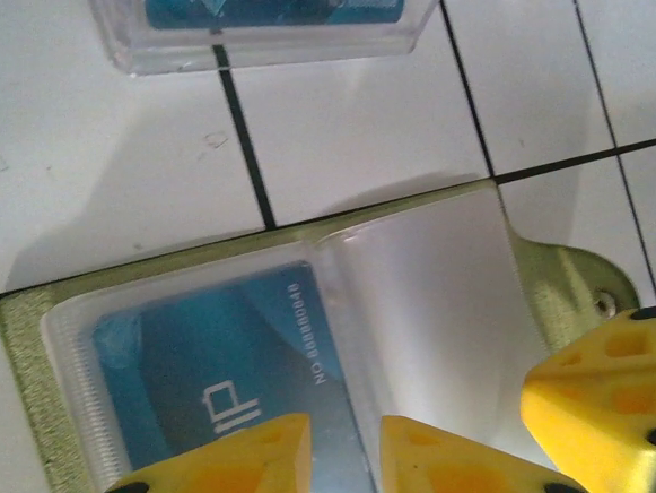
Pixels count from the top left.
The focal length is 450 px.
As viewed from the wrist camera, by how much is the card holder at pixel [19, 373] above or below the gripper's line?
up 1 centimeter
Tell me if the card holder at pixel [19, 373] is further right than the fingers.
no
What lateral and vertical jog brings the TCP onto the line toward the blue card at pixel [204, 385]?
left 3 centimeters, then up 0 centimeters
